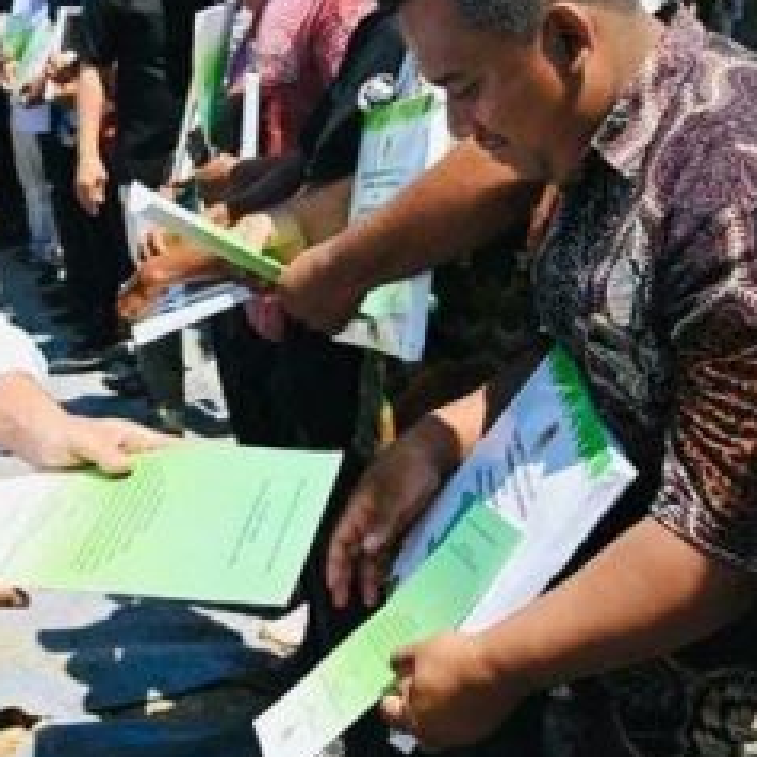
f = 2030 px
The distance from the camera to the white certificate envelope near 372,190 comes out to 2.08 m.
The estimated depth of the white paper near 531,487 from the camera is 1.49 m.
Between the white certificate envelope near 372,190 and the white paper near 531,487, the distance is 0.65 m.
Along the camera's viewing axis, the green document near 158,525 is 1.50 m out.
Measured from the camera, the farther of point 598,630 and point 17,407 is point 17,407.
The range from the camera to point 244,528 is 1.51 m.
